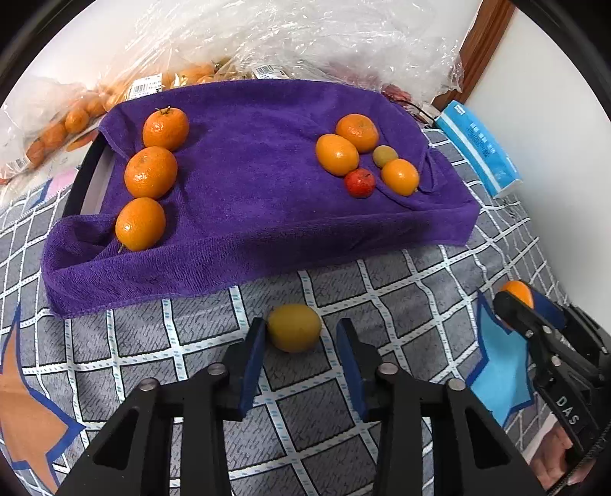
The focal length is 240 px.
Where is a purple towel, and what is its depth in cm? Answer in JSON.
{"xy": [251, 207], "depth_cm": 15.5}
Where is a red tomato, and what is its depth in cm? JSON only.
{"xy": [359, 181], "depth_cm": 16.7}
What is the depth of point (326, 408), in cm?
11.3
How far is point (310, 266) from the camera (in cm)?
14.2
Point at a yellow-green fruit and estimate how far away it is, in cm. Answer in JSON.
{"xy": [293, 326], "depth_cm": 11.2}
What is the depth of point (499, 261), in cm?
18.3
